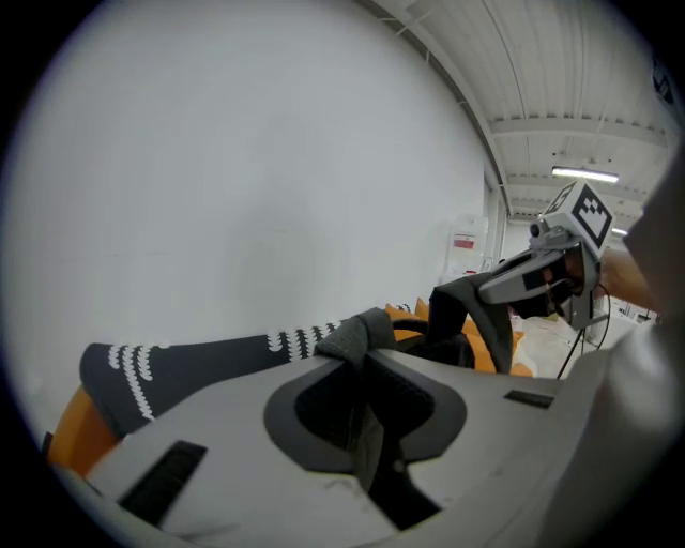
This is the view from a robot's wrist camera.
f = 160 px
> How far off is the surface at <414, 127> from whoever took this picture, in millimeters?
747 mm from the camera.
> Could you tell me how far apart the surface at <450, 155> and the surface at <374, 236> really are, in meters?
1.13 m or so.
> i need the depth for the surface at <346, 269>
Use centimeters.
Around 68 cm.
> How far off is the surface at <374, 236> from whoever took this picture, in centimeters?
Looks like 73 cm.
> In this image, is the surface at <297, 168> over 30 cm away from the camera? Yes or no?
Yes.
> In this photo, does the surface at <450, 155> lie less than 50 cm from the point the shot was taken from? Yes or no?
No.
